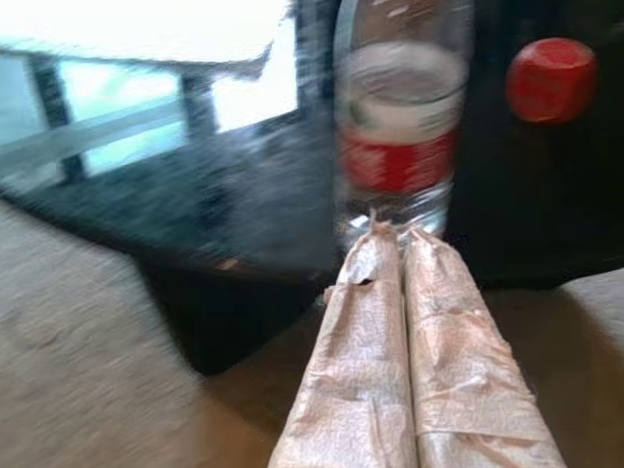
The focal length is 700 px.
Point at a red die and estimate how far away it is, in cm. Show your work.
Location: (551, 81)
Edge pixels: (507, 80), (595, 80)
Size in the image = 595 - 507 = 88 px
Physical size ≈ 6.7 cm
Distance from the camera = focal length · physical size / size in the image = 700 · 6.7 / 88 = 53.3 cm
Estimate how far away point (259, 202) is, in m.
0.483
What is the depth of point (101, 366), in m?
0.935
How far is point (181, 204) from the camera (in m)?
0.481
